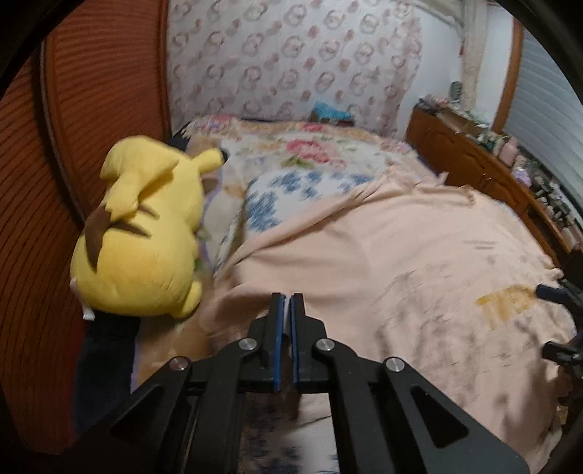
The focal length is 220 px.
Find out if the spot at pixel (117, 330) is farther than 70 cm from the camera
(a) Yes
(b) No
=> (b) No
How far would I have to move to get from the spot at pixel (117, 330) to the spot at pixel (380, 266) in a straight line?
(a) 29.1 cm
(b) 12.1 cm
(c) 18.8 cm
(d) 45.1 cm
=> (d) 45.1 cm
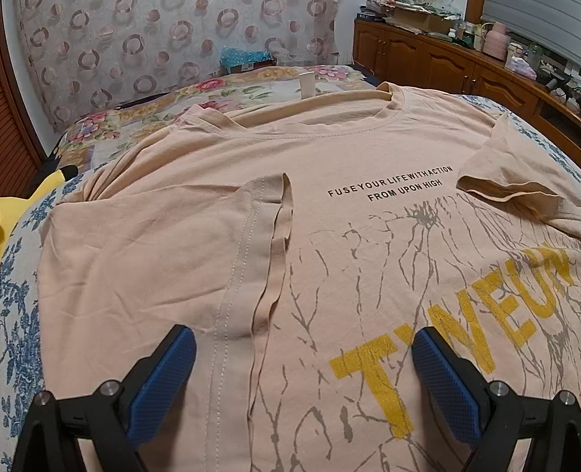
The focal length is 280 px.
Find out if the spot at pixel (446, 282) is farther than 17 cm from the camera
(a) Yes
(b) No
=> (b) No
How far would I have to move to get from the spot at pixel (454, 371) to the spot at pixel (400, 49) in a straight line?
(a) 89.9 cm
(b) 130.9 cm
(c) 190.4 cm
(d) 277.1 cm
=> (c) 190.4 cm
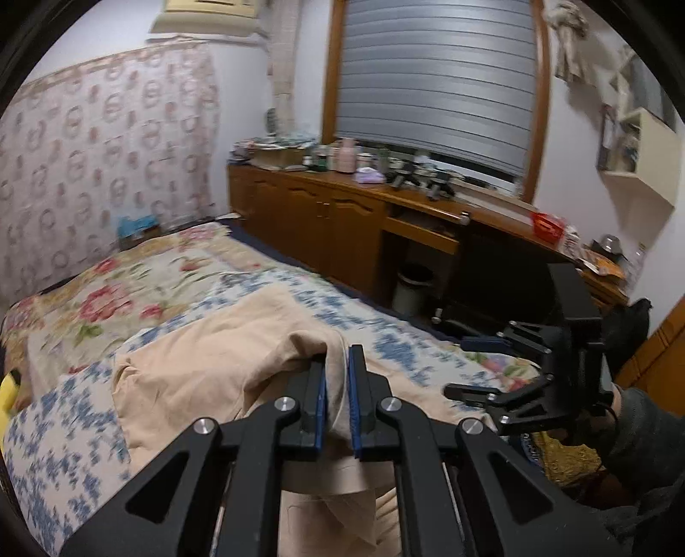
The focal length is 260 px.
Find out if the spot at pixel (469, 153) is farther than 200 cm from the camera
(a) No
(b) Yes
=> (a) No
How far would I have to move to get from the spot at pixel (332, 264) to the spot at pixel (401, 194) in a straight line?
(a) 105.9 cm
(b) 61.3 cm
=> (b) 61.3 cm
